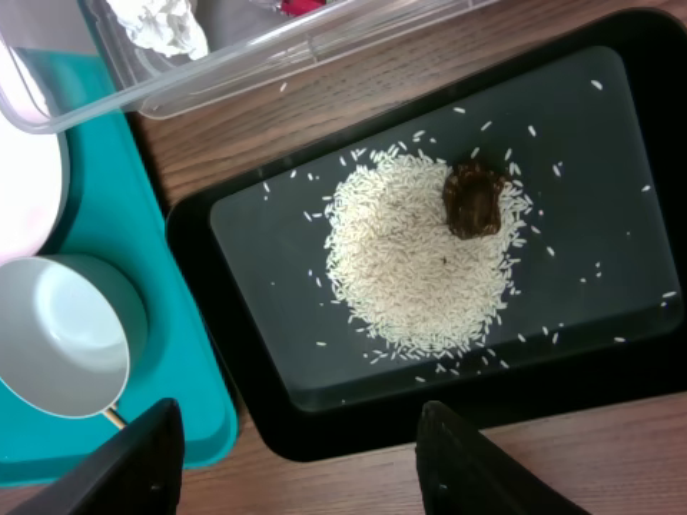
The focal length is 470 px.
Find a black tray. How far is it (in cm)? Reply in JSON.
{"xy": [335, 405], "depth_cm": 32.9}
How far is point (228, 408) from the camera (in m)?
0.338
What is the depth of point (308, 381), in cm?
32.8
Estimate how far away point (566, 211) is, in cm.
25.5
